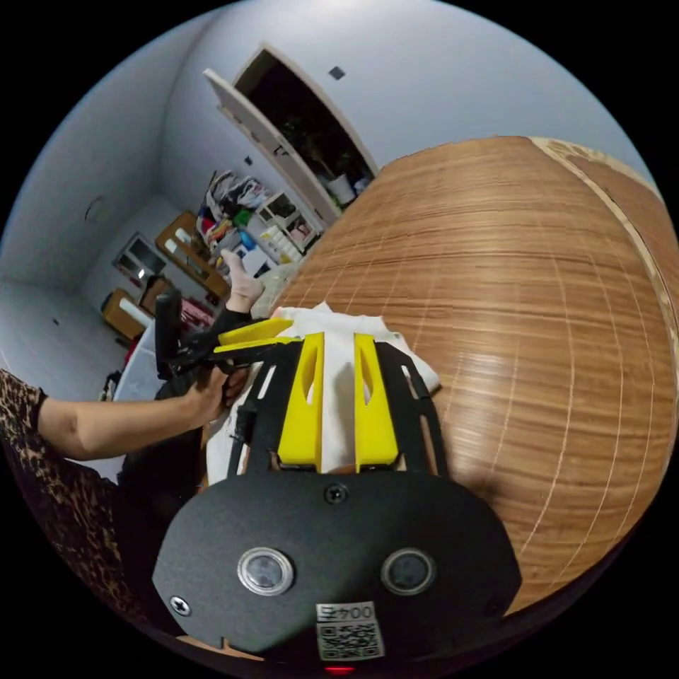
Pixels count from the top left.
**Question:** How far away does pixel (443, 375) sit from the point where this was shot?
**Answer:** approximately 21.1 centimeters

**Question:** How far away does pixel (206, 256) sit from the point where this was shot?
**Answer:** approximately 373.2 centimeters

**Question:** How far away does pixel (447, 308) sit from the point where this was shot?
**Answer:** approximately 25.2 centimeters

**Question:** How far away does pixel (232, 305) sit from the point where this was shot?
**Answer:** approximately 73.1 centimeters

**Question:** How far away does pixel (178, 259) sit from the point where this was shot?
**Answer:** approximately 354.3 centimeters

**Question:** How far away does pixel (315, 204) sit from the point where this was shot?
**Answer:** approximately 219.1 centimeters

